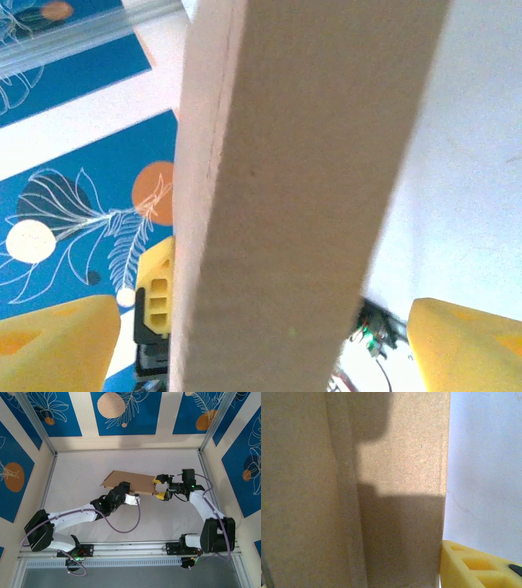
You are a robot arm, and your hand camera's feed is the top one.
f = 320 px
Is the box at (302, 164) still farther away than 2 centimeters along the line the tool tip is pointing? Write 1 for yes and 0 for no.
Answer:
0
